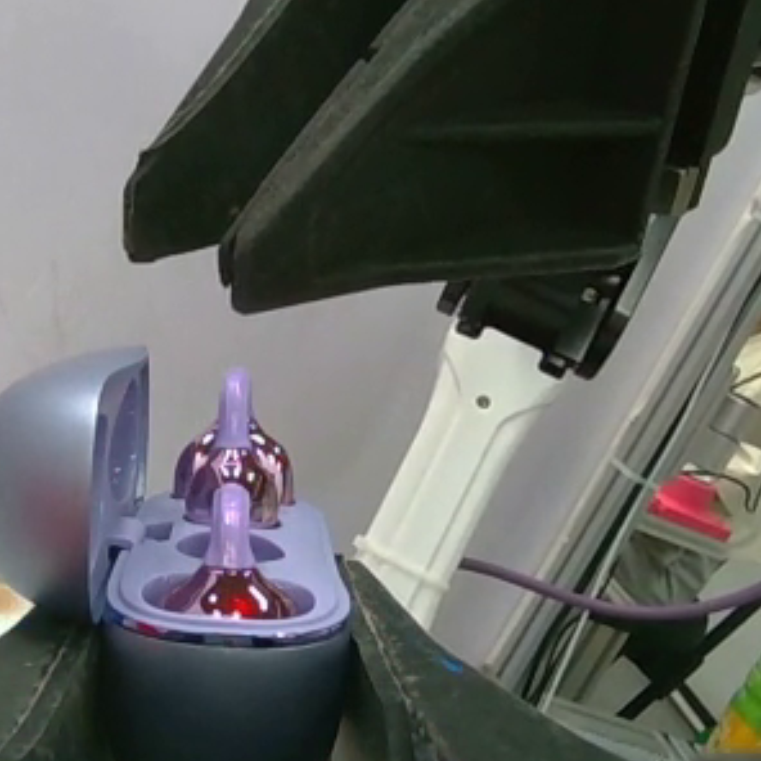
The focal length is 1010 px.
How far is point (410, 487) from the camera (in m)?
0.50
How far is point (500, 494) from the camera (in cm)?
80.8
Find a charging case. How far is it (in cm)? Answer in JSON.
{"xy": [219, 708], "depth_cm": 10.1}
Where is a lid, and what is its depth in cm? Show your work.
Position in the image: (60, 446)
Opposite edges: (51, 607), (61, 363)
Apparent size = √((61 − 51)² + (607 − 363)²) = 244 px
Real size ≈ 2.6 cm
Distance = focal length × real size / apparent size = 1010 × 2.6 / 244 = 10.8 cm
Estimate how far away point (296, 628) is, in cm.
10.2
